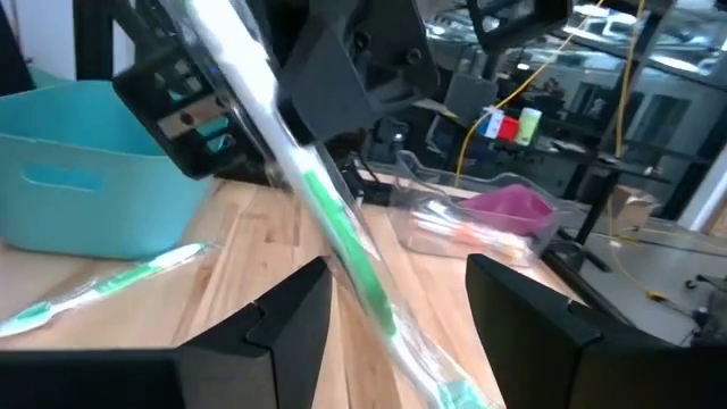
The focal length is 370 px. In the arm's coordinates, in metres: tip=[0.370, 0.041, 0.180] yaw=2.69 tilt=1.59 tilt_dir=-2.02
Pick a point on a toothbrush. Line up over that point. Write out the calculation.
Toothbrush: at (342, 243)
Where the gripper would land: (395, 306)
Error right in the picture ≈ -0.020 m
Error up in the picture ≈ -0.010 m (as if seen from straight overhead; perspective puts the point's pixel above the landing spot)
Picture right, in the arm's axes = (cos(yaw), sin(yaw)) = (cos(2.69), sin(2.69)) = (-0.900, 0.436)
Picture up, in the arm's axes = (-sin(yaw), cos(yaw)) = (-0.436, -0.900)
Move = error right · picture right + error up · picture up = -0.020 · (-0.900, 0.436) + (-0.010) · (-0.436, -0.900) = (0.022, 0.000) m
Goal = tip + move = (0.370, 0.041) + (0.022, 0.000) = (0.392, 0.041) m
Distance to move = √(0.022² + 0.000²) = 0.022 m
Lined up already (within 0.02 m)? 0.022 ≥ 0.02, so no
